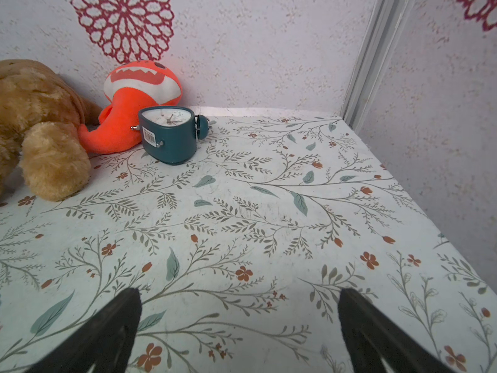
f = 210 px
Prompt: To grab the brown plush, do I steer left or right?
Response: left

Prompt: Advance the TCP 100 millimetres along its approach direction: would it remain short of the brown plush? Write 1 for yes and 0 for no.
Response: 1

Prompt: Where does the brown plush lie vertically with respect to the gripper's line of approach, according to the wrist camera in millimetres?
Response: up: 52 millimetres

